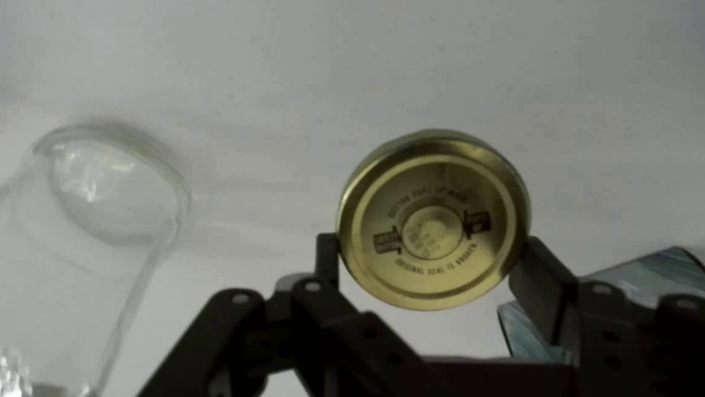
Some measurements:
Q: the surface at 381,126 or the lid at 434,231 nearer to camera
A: the lid at 434,231
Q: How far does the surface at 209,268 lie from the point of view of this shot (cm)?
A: roughly 28.5 centimeters
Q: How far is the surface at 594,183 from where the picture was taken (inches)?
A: roughly 9.9 inches
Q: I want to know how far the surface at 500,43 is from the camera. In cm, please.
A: roughly 21.0 centimeters
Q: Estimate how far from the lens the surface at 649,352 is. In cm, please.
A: roughly 11.3 centimeters
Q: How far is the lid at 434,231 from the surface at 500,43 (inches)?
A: roughly 4.4 inches
